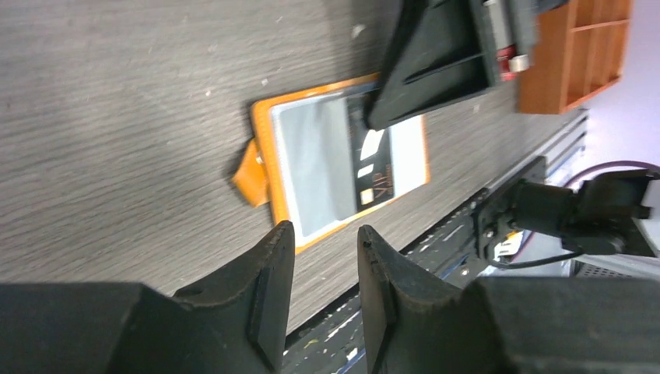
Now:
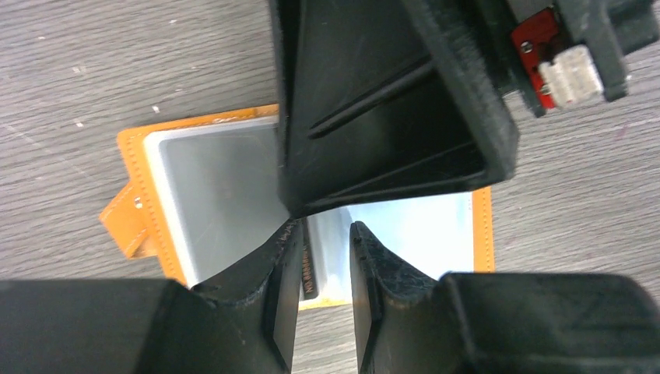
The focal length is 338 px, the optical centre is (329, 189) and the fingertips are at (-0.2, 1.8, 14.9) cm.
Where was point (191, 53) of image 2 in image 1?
[289, 43]
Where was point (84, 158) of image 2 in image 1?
[209, 122]
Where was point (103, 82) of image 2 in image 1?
[228, 59]
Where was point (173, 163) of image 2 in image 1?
[286, 127]
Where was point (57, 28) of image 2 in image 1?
[199, 14]
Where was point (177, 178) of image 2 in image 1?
[288, 139]
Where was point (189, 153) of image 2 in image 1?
[293, 118]
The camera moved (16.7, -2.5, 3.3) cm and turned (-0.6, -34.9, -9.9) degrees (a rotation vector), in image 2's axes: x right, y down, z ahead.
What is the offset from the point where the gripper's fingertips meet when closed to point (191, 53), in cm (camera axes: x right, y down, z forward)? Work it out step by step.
Same point in image 1: (289, 43)
Lens distortion: small
Without the rotation = (289, 43) rotated by (0.6, 34.9, 9.9) degrees = (542, 30)
Parallax in x = 542 - 191 = 351 px
Pixels from centre = 542 - 329 = 213 px
Depth = (focal length * move right - pixels from centre * move ahead) / parallax = (338 * 16.7 - 213 * 3.3) / 351 = (5644.6 - 702.9) / 351 = 4941.7 / 351 = 14.1 cm
Right of the camera = (x - centre x) * depth / focal length = (191 - 329) * 14.1 / 338 = -5.8 cm
Down from the camera = (y - centre y) * depth / focal length = (53 - 189) * 14.1 / 338 = -5.7 cm
Offset = (right, down, depth) - fingertips = (-5.8, -5.7, 14.1) - (-0.2, 1.8, 14.9) = (-5.6, -7.5, -0.8) cm
Is that point where the fingertips would close? no
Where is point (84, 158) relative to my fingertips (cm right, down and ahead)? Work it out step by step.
Same point in image 1: (209, 122)
Lens distortion: small
Without the rotation = (209, 122) rotated by (0.6, 34.9, 9.9) degrees = (434, 118)
Parallax in x = 434 - 84 = 350 px
Pixels from centre = 434 - 329 = 105 px
Depth = (focal length * move right - pixels from centre * move ahead) / parallax = (338 * 16.7 - 105 * 3.3) / 350 = (5644.6 - 346.5) / 350 = 5298.1 / 350 = 15.1 cm
Right of the camera: about -11.1 cm
Down from the camera: about -1.4 cm
Offset = (right, down, depth) - fingertips = (-11.1, -1.4, 15.1) - (-0.2, 1.8, 14.9) = (-10.9, -3.2, 0.2) cm
Is that point where the fingertips would close? no
